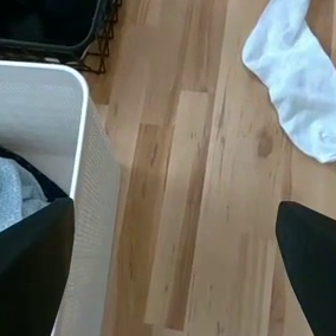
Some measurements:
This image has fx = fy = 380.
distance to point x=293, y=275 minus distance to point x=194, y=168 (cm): -36.7
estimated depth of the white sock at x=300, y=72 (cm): 46.4
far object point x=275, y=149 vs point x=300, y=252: point x=275, y=149
